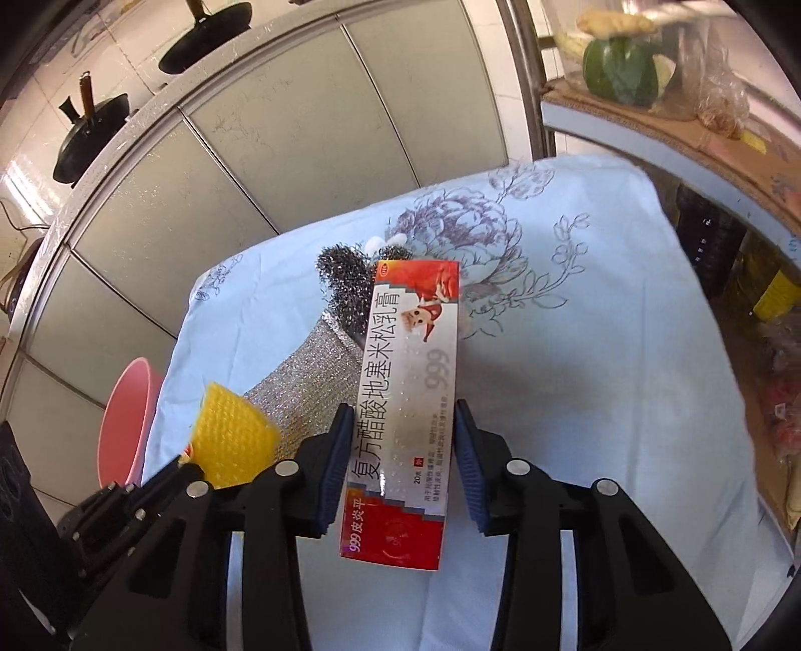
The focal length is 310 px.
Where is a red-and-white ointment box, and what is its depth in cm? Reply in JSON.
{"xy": [396, 494], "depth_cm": 10.4}
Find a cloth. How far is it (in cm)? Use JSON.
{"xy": [593, 358], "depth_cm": 14.9}
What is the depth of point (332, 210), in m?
0.731
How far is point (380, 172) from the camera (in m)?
0.736
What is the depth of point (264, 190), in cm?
60.0
